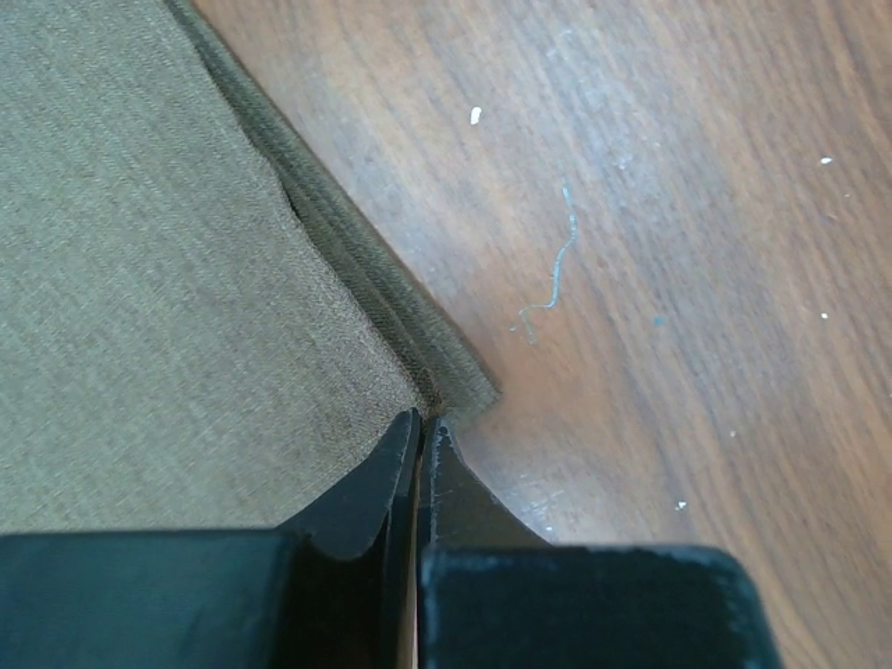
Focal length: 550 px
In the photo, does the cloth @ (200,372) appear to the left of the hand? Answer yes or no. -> Yes
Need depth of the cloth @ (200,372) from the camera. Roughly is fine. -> Approx. 7 inches
